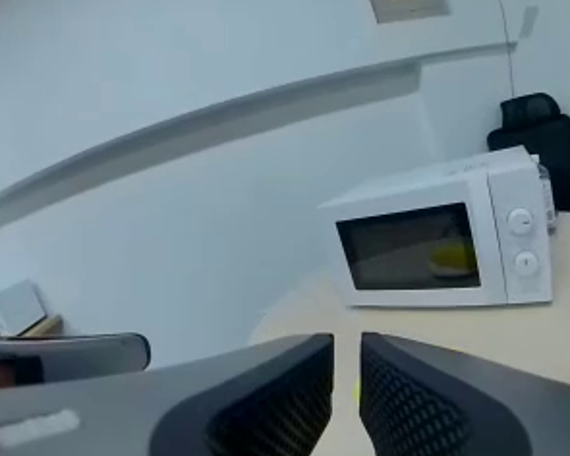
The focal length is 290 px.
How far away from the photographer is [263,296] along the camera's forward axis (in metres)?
1.566

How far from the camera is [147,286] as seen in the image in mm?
1568

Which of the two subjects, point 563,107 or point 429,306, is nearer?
point 429,306

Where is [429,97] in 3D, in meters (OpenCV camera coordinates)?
(0.744, -0.686, 1.301)

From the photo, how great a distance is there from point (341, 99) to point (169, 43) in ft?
2.897

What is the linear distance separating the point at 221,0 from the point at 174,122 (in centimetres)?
62.7

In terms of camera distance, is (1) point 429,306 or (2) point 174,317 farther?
(2) point 174,317

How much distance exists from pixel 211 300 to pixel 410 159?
1.301 m

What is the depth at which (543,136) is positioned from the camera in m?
1.092

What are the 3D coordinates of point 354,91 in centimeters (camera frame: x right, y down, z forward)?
(33.7, -69.5, 135.0)

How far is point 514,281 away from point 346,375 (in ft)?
1.089

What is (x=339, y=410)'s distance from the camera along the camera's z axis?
15.82 inches

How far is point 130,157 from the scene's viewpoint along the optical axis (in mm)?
1438

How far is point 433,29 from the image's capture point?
1163 mm

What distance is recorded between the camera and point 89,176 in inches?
57.52

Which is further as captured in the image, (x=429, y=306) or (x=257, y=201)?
(x=257, y=201)

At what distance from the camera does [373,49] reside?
1.196 metres

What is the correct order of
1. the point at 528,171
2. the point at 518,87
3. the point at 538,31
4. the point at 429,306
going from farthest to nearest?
the point at 518,87
the point at 538,31
the point at 429,306
the point at 528,171

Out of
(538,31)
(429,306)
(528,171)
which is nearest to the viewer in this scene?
(528,171)

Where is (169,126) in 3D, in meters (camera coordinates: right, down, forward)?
(-0.588, -0.487, 1.390)

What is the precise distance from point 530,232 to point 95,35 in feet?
6.132

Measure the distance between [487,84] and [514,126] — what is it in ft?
0.982

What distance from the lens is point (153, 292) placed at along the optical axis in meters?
1.574
